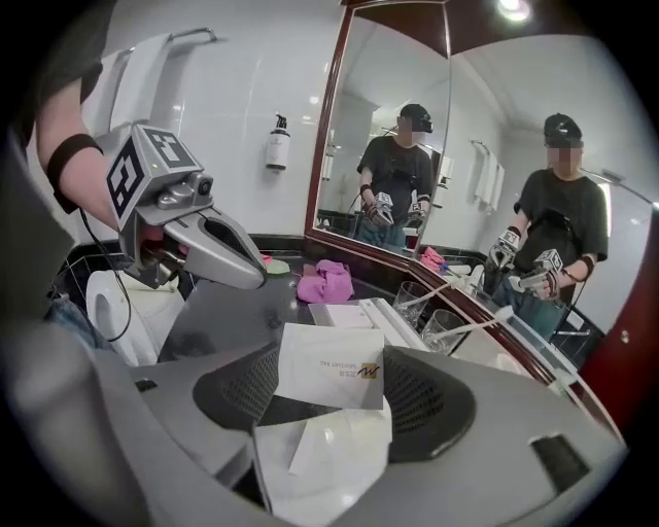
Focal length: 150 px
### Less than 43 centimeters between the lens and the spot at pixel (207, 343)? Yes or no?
yes

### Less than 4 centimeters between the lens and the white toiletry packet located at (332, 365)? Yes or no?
no

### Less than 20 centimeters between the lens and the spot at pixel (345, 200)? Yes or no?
no

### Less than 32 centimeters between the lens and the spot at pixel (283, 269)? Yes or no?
no

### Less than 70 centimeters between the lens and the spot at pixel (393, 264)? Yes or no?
yes

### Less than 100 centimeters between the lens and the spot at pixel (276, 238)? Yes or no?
yes

